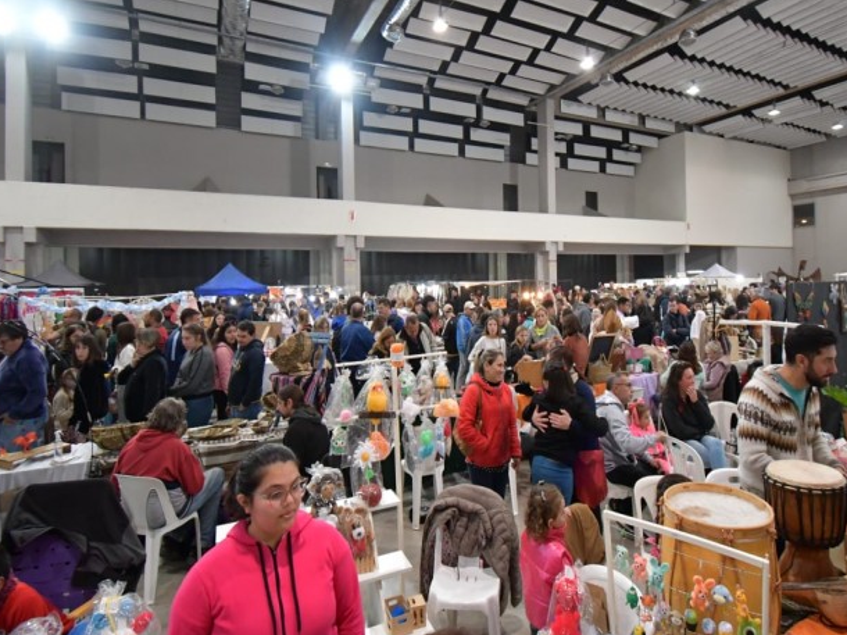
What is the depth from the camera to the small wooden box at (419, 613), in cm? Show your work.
Edge pixels: (417, 594), (419, 628)
Actual span parallel to the image plane ≈ 14.6 cm
Span in the image = sqrt((419 - 417)^2 + (628 - 594)^2) = 34 px
Focal length ≈ 520 px
Depth = focal length * actual span / span in the image = 520 * 14.6 / 34 = 223.3 cm
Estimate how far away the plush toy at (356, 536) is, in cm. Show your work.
Edge pixels: (350, 501), (363, 573)
Actual span parallel to the image plane ≈ 32.3 cm
Span in the image = sqrt((363 - 350)^2 + (573 - 501)^2) = 73 px
Depth = focal length * actual span / span in the image = 520 * 32.3 / 73 = 230.1 cm
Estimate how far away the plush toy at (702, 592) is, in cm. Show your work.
Edge pixels: (704, 578), (698, 613)
Actual span parallel to the image plane ≈ 9.9 cm
Span in the image = sqrt((704 - 698)^2 + (613 - 578)^2) = 36 px
Depth = focal length * actual span / span in the image = 520 * 9.9 / 36 = 143.0 cm
